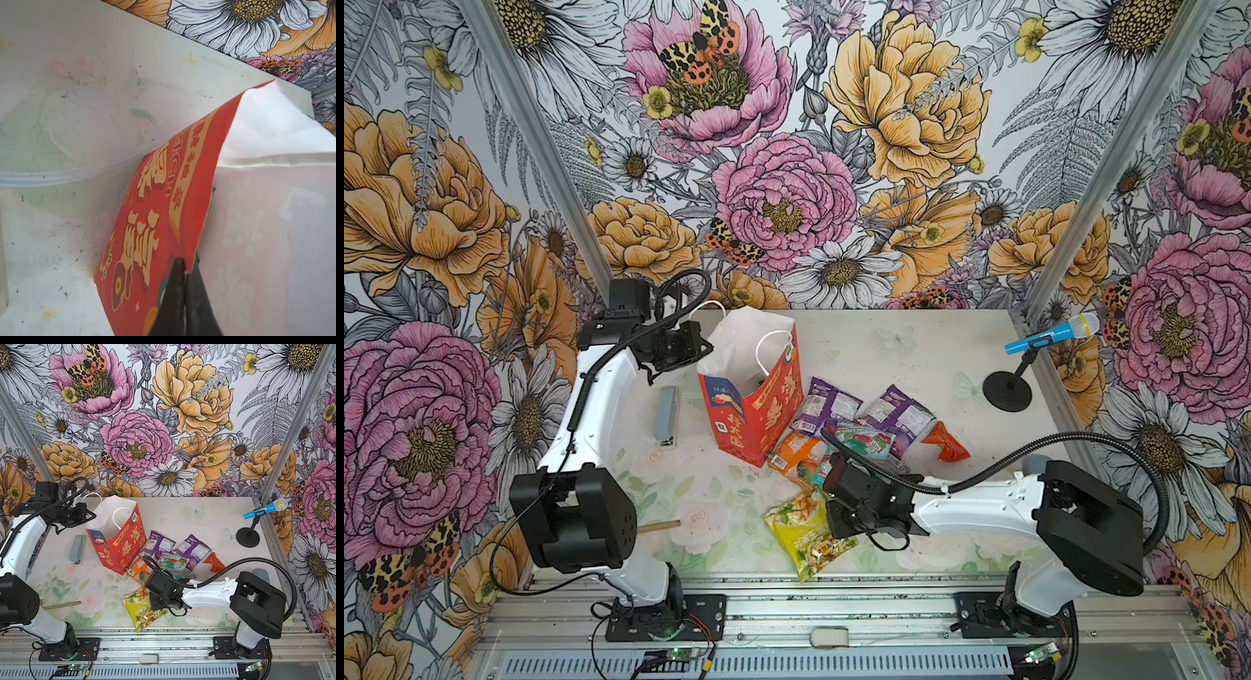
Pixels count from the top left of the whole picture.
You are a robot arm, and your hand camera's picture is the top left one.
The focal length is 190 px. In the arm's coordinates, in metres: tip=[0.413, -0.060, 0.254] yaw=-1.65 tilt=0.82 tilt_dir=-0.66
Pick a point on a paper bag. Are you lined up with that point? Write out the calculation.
Paper bag: at (156, 221)
Going straight down, the gripper lands at: (158, 255)
Gap right in the image ≈ 0.004 m
Gap up in the image ≈ 0.018 m
Image right, in the arm's axes = (cos(yaw), sin(yaw)) = (cos(-1.65), sin(-1.65)) = (-0.079, -0.997)
Image up, in the arm's axes = (-sin(yaw), cos(yaw)) = (0.997, -0.079)
Move = gap right * image right + gap up * image up = 0.004 * (-0.079, -0.997) + 0.018 * (0.997, -0.079) = (0.018, -0.005) m
New position = tip + move = (0.413, -0.060) + (0.018, -0.005) = (0.431, -0.065) m
Length of the move = sqrt(0.018^2 + (-0.005)^2) = 0.019 m
Lined up (within 0.02 m)? 0.019 < 0.02, so yes
